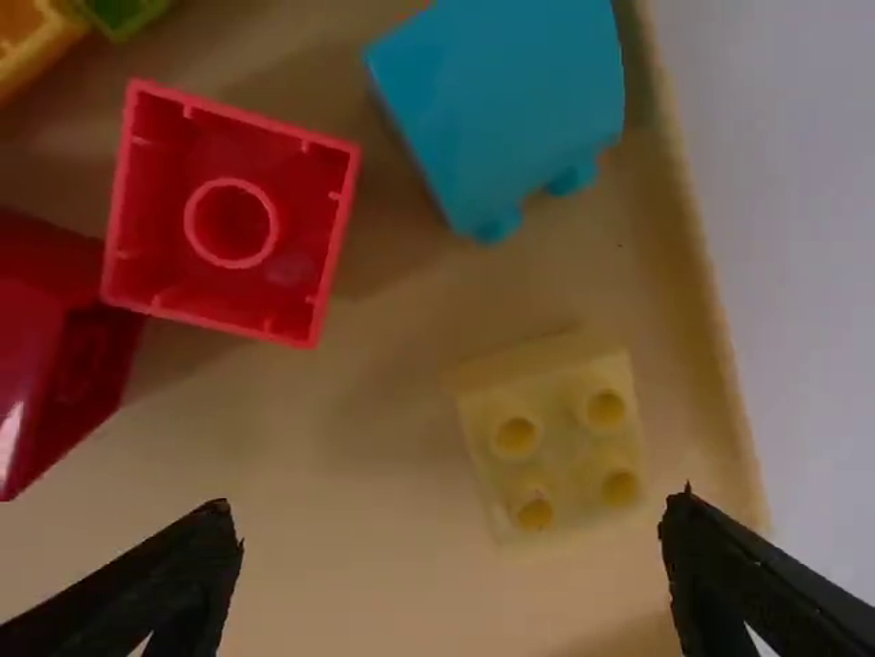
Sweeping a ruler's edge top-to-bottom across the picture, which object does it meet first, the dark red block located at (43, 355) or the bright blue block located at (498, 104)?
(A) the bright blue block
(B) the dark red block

A

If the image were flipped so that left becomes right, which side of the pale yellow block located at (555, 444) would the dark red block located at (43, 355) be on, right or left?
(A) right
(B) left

A

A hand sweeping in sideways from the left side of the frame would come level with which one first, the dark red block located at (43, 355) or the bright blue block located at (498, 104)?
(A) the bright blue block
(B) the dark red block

B

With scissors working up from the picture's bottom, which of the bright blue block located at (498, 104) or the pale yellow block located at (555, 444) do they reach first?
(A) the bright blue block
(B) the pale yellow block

B

